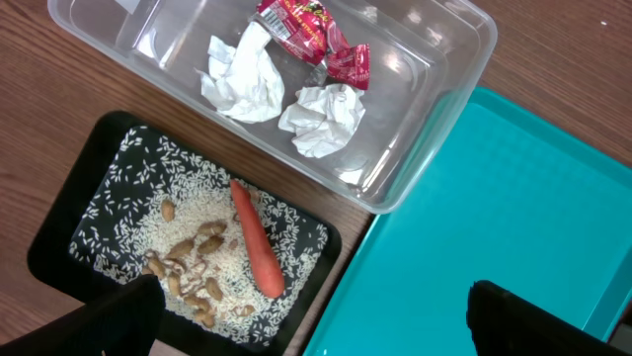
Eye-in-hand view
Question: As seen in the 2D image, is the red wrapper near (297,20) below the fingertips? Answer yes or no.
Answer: No

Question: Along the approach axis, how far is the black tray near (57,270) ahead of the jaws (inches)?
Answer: 7.6 inches

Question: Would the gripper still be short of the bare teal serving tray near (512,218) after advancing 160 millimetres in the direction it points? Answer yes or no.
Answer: Yes

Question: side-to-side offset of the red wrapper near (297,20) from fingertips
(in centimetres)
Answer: 2.0 centimetres left

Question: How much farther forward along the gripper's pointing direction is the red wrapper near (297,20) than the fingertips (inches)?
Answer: 11.1 inches

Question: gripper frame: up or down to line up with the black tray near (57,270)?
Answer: Down

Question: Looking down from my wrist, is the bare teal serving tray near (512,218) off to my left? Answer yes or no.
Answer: No

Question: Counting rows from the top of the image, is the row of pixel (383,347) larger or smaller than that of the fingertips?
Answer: Larger

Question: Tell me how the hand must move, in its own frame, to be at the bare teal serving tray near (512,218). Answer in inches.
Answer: 8.8 inches right, 5.1 inches down and 9.5 inches forward

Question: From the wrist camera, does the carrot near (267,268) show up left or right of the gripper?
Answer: Left

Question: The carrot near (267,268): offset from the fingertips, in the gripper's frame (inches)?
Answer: 2.0 inches left, 6.1 inches down and 7.2 inches forward

